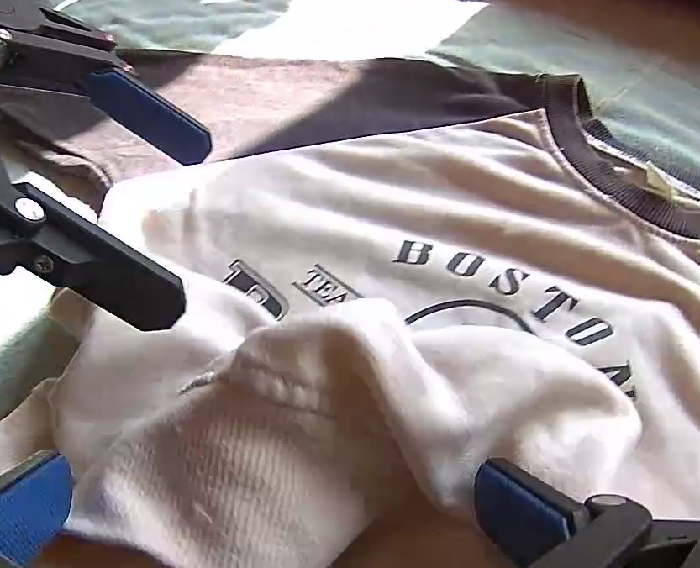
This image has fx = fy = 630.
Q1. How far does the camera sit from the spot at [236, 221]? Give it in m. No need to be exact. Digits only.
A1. 0.33

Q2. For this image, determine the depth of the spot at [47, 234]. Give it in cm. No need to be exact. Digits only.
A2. 14

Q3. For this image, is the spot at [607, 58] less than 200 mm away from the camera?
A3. no

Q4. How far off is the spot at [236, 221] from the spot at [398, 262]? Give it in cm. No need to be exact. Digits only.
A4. 9

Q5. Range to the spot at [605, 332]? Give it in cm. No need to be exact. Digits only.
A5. 24

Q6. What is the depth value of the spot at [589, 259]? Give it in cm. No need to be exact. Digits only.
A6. 28

